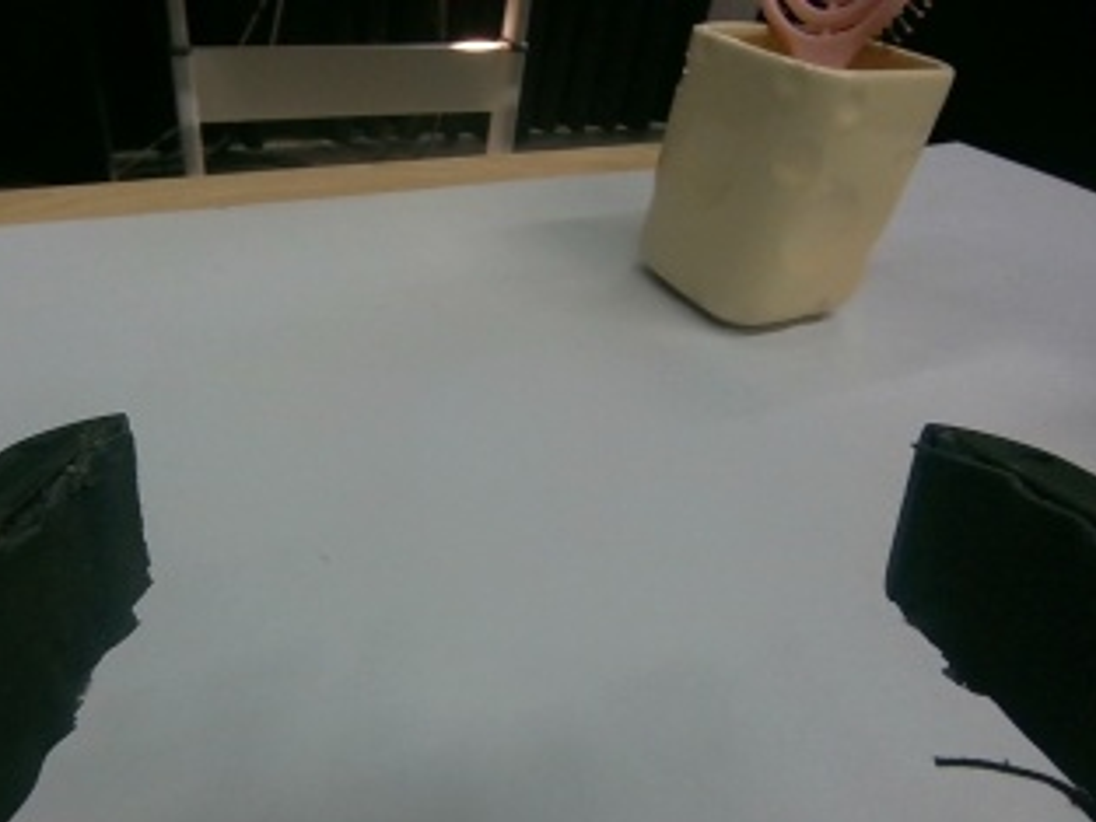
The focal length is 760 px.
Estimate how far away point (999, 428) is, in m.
0.30
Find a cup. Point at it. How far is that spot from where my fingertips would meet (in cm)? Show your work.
Where the fingertips would meet: pixel (509, 471), depth ≈ 11.4 cm
Cup: pixel (793, 166), depth ≈ 28.7 cm
Forward = object depth - fingertip depth = 28.7 - 11.4 = 17.3 cm
Right of the fingertips ≈ 12.3 cm
Down from the fingertips ≈ -10.5 cm
Straight-line distance = sqrt(forward^2 + right^2 + down^2) = sqrt(17.3^2 + 12.3^2 + (-10.5)^2) = 23.7 cm
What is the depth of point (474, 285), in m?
0.35
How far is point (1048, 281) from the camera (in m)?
0.41
